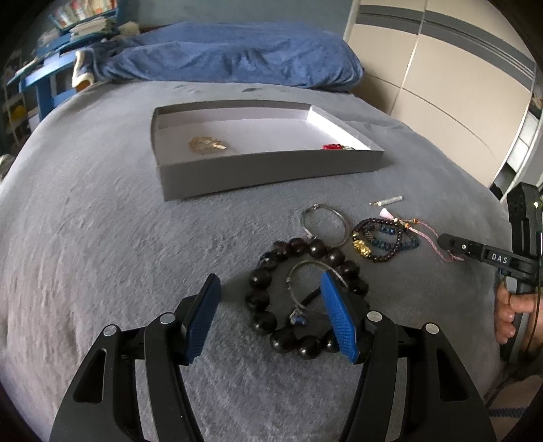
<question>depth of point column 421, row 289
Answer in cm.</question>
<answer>14.5 cm</answer>
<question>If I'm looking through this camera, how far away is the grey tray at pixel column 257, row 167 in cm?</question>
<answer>18.0 cm</answer>
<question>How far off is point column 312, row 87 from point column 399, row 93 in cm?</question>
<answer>85.6 cm</answer>
